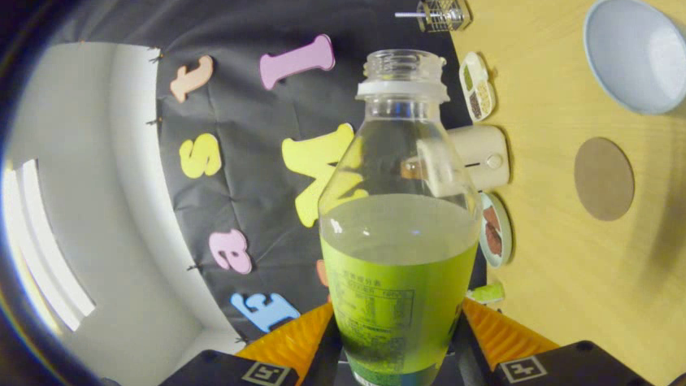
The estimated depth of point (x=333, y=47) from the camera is 72 cm.
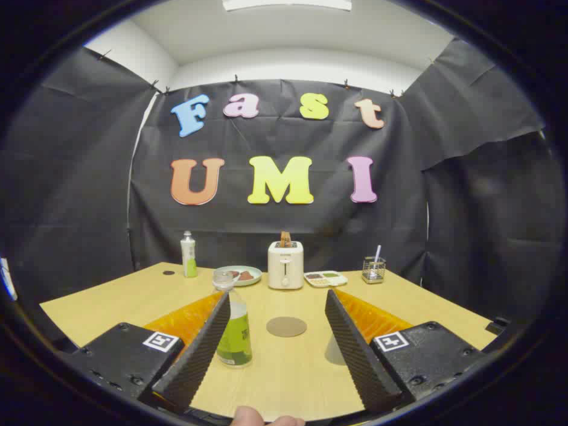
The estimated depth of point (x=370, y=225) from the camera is 96 cm.
